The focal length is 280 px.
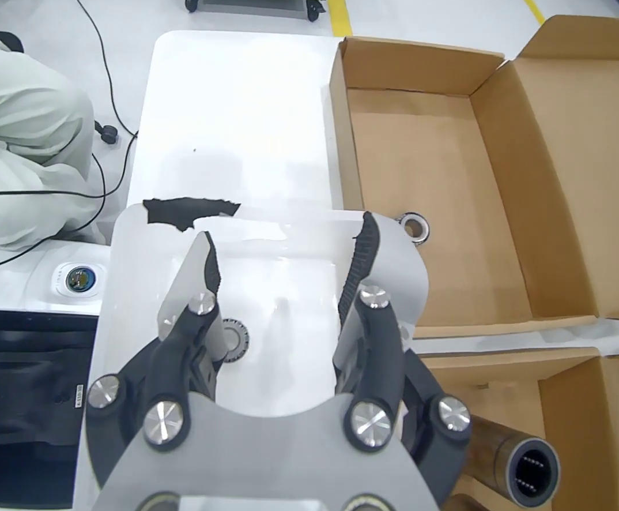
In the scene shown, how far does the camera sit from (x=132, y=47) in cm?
96.1

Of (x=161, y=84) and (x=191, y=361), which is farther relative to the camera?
(x=161, y=84)

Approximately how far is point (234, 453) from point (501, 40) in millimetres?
2056

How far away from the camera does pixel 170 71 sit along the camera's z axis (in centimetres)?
31.6

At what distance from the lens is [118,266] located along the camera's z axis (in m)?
0.17

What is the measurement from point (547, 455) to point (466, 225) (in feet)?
0.71

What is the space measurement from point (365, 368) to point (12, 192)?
58.5 centimetres

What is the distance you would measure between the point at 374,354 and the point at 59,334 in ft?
2.21

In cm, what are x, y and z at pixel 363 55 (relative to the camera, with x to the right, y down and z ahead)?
(6.3, -23.2, 30.3)

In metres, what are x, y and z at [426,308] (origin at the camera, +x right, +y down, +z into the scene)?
(0.116, 0.053, 0.292)

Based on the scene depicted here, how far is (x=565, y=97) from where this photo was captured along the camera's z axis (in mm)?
306

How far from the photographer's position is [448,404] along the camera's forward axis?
0.238 feet

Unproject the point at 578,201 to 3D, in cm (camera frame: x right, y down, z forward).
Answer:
(26.8, -5.3, 27.7)

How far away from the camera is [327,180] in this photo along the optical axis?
31.4 centimetres

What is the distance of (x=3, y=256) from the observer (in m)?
0.42

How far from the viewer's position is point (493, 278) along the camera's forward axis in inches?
12.36

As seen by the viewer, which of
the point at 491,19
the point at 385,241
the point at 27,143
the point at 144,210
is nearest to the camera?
the point at 385,241

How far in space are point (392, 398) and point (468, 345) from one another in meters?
0.21

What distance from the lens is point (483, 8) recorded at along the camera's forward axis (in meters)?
1.44

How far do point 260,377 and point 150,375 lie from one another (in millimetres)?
203

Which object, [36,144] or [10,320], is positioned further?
[36,144]

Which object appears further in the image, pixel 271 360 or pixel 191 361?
pixel 271 360

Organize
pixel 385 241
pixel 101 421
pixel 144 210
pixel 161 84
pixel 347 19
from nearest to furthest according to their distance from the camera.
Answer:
pixel 101 421 → pixel 385 241 → pixel 144 210 → pixel 161 84 → pixel 347 19
